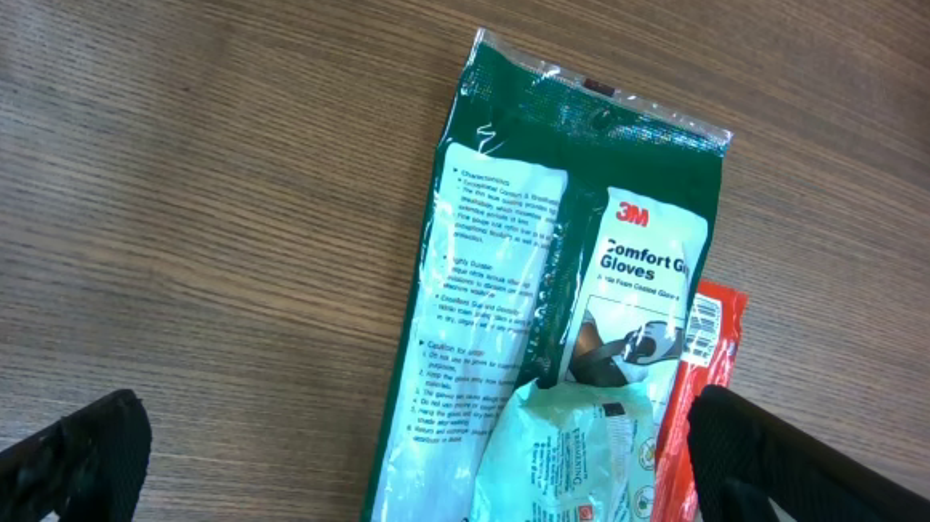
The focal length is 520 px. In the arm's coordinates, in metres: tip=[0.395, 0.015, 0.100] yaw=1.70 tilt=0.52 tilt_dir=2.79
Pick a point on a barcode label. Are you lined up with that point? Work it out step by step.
Barcode label: pixel (705, 313)
Spot straight below the gripper: (346, 322)
Error right in the picture ≈ 0.163 m
Error up in the picture ≈ 0.000 m
Picture right, in the arm's axes = (cos(yaw), sin(yaw)) = (cos(1.70), sin(1.70)) = (-0.129, 0.992)
Picture up, in the arm's axes = (-sin(yaw), cos(yaw)) = (-0.992, -0.129)
Move = error right · picture right + error up · picture up = 0.163 · (-0.129, 0.992) + 0.000 · (-0.992, -0.129) = (-0.021, 0.162) m
Goal = tip + move = (0.395, 0.015) + (-0.021, 0.162) = (0.374, 0.177) m
Distance to move = √((-0.021)² + 0.162²) = 0.163 m
Lined up (within 0.02 m)? 0.163 ≥ 0.02, so no
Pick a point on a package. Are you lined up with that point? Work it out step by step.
Package: pixel (570, 162)
Spot straight below the gripper: (346, 322)
Error right in the picture ≈ 0.089 m
Error up in the picture ≈ 0.064 m
Picture right, in the arm's axes = (cos(yaw), sin(yaw)) = (cos(1.70), sin(1.70)) = (-0.129, 0.992)
Picture up, in the arm's axes = (-sin(yaw), cos(yaw)) = (-0.992, -0.129)
Move = error right · picture right + error up · picture up = 0.089 · (-0.129, 0.992) + 0.064 · (-0.992, -0.129) = (-0.075, 0.080) m
Goal = tip + move = (0.395, 0.015) + (-0.075, 0.080) = (0.320, 0.095) m
Distance to move = √((-0.075)² + 0.080²) = 0.110 m
Lined up (within 0.02 m)? 0.110 ≥ 0.02, so no
